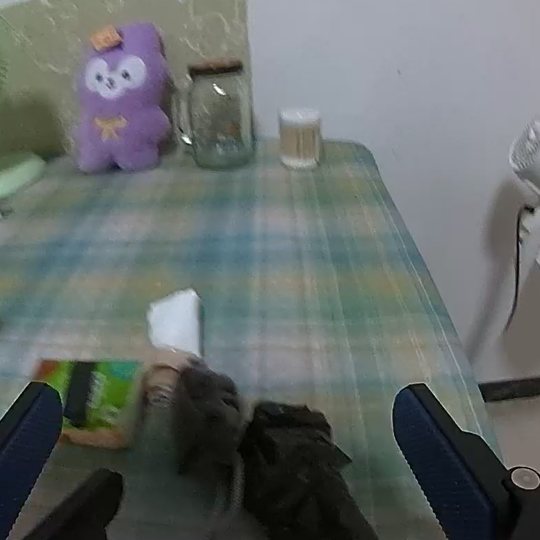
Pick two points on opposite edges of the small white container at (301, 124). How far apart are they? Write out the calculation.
True size ~ 8.0 cm
Opposite edges: (299, 108), (301, 169)
Apparent size = sqrt((301 - 299)**2 + (169 - 108)**2) = 61 px
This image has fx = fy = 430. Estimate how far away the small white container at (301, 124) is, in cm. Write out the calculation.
Distance = focal length * true size / apparent size = 430 * 8.0 / 61 = 56.4 cm
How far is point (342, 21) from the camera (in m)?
0.539
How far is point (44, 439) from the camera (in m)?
0.098
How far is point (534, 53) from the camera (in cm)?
50.8
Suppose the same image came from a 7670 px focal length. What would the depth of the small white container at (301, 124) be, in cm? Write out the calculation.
Distance = focal length * true size / apparent size = 7670 * 8.0 / 61 = 1005.9 cm
